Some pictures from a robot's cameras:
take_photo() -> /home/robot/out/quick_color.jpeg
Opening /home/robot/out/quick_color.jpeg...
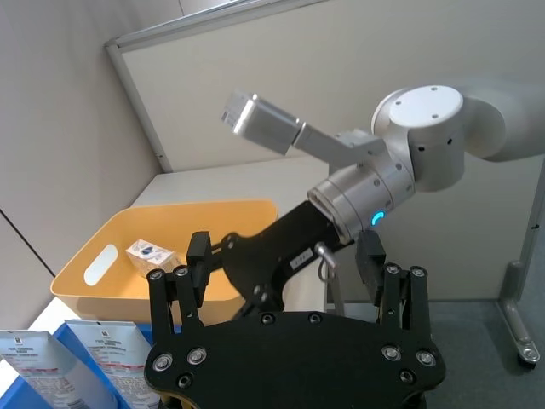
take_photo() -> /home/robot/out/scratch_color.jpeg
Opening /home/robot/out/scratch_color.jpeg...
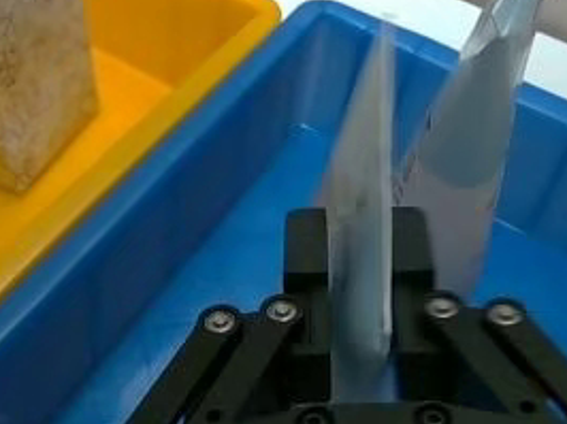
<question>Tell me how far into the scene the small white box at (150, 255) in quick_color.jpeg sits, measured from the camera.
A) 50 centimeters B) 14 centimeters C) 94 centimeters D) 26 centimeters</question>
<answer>A</answer>
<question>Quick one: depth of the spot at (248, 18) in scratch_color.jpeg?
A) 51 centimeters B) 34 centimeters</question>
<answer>B</answer>
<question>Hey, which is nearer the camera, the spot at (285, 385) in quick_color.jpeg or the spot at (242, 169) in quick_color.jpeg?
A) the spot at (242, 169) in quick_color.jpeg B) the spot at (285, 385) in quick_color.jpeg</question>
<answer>B</answer>
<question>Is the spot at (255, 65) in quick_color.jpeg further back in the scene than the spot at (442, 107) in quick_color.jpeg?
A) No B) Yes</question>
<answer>B</answer>
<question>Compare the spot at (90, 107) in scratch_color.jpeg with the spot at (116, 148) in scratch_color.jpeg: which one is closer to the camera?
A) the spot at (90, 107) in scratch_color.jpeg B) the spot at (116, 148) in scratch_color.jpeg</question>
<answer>B</answer>
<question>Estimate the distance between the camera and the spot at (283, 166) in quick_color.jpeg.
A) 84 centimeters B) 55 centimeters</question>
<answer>A</answer>
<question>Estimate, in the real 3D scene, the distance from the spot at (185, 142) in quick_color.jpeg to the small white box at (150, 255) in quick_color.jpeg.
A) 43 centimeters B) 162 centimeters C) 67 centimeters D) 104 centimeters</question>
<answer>A</answer>
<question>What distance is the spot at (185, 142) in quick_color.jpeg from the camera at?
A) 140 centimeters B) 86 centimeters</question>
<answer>B</answer>
